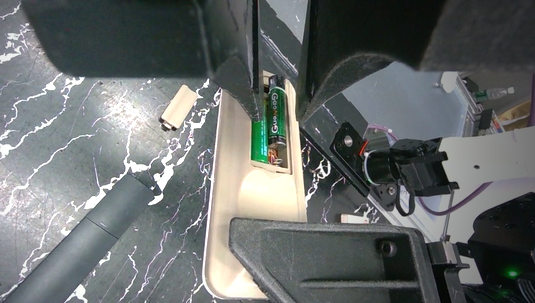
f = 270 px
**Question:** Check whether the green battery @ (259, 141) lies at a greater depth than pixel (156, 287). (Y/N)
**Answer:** N

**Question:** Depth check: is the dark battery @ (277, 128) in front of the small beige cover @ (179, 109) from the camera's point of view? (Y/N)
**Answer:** Y

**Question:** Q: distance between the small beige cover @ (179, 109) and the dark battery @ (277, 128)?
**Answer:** 218 mm

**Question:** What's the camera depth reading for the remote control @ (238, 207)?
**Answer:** 119 mm

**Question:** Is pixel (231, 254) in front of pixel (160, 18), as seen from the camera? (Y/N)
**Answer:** N

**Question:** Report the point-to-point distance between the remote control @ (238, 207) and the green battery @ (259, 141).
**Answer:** 36 mm

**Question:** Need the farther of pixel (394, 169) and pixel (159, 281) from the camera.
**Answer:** Pixel (394, 169)

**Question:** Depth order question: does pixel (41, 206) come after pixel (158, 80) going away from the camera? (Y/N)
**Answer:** N

